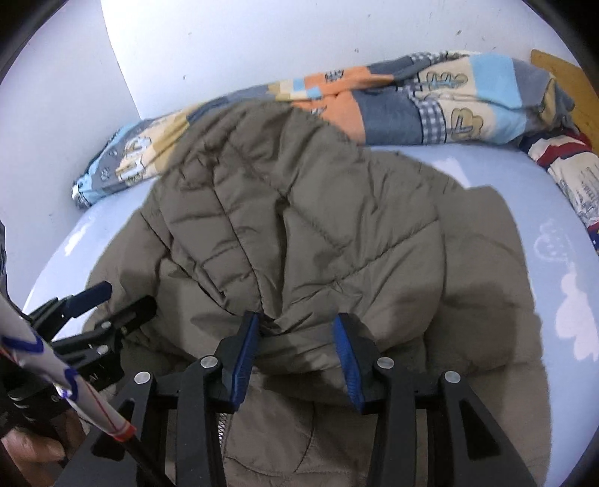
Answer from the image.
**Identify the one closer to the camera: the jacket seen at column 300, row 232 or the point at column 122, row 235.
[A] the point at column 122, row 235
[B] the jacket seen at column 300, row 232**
[B] the jacket seen at column 300, row 232

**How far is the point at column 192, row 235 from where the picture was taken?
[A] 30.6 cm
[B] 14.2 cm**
[B] 14.2 cm

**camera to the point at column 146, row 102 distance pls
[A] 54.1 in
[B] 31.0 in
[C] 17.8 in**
[B] 31.0 in

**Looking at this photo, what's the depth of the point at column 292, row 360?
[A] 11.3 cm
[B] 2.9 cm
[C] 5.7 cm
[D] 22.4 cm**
[A] 11.3 cm

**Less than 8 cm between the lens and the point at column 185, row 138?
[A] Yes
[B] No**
[B] No

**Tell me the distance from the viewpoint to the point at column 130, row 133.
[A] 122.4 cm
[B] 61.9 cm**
[B] 61.9 cm

